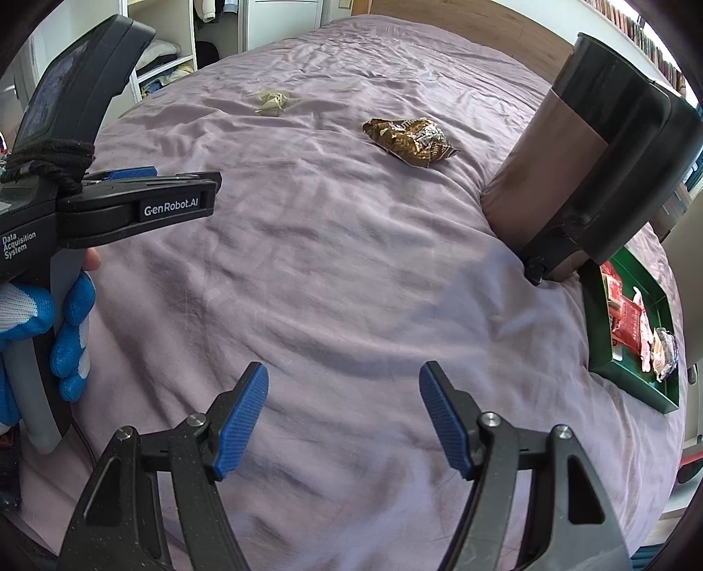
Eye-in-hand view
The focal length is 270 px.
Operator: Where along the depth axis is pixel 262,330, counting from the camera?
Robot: ~15.8 cm.
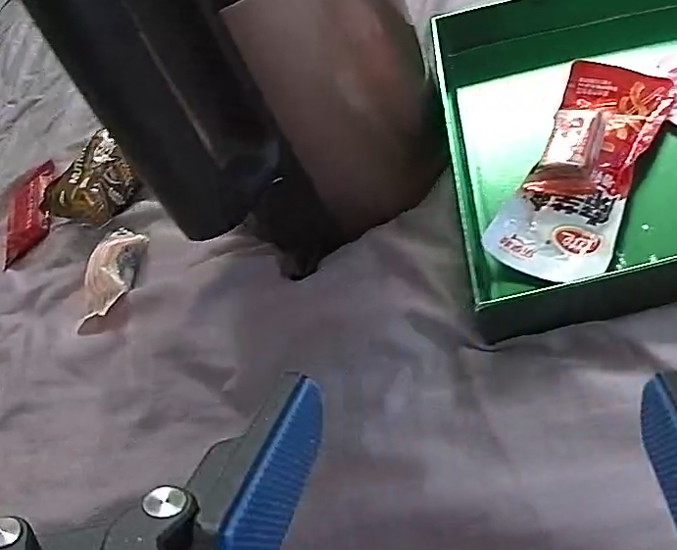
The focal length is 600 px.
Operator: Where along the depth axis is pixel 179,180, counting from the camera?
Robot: ~21.9 cm.
